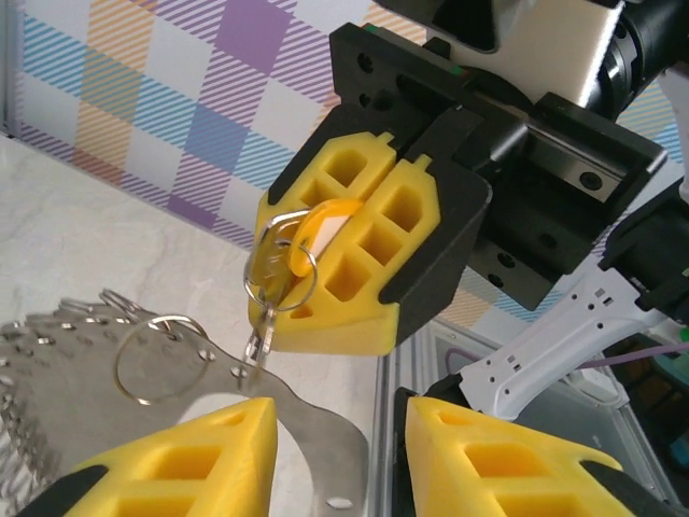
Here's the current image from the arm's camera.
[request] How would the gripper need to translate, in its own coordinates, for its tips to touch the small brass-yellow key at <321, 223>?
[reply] 0.01 m left, then 0.03 m up, then 0.03 m forward
